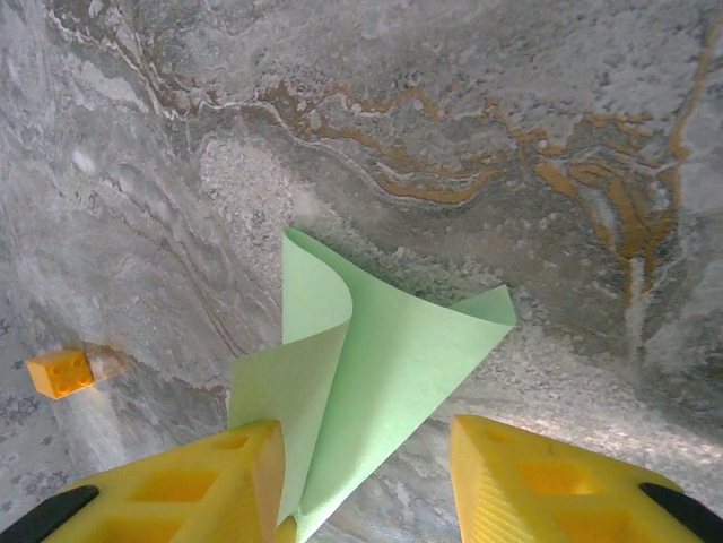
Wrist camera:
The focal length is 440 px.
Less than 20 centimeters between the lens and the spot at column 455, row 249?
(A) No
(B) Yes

B

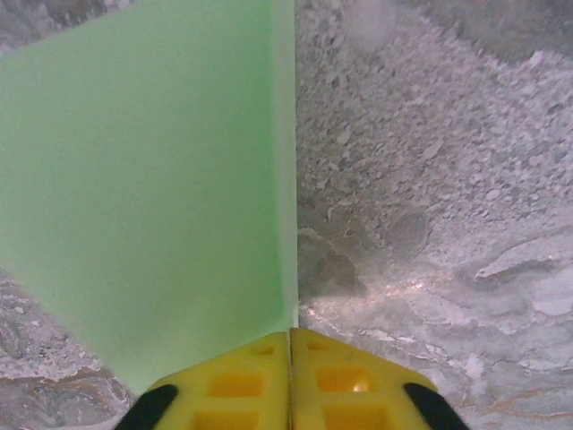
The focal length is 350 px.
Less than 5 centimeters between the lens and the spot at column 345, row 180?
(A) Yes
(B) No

B

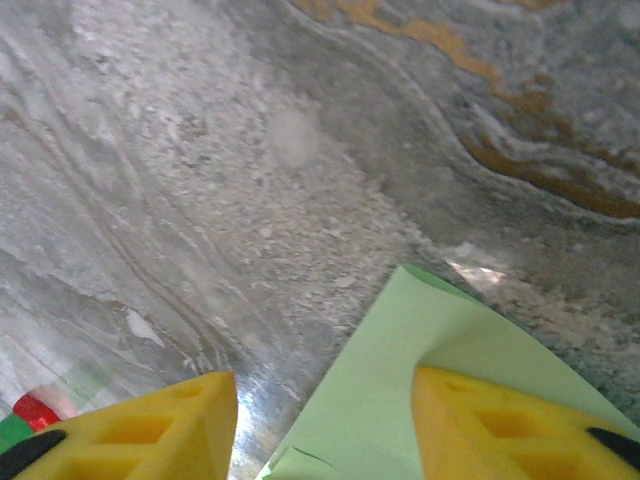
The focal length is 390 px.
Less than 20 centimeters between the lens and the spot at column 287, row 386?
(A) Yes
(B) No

A

